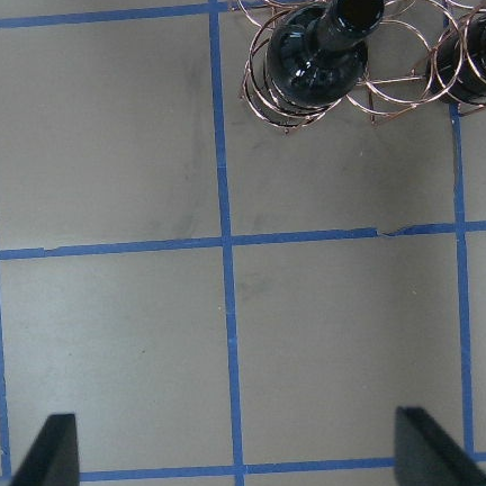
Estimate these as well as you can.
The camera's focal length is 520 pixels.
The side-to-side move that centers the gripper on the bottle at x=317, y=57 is 0.07 m right.
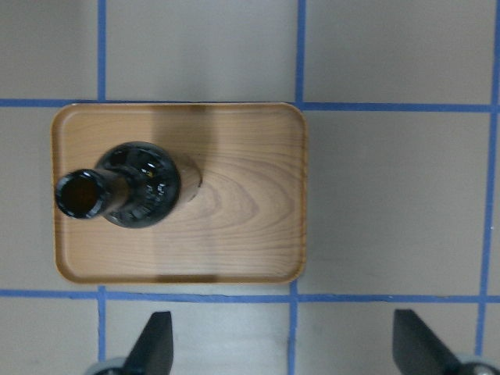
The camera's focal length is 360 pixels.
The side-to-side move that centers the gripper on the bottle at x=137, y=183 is 0.09 m left.
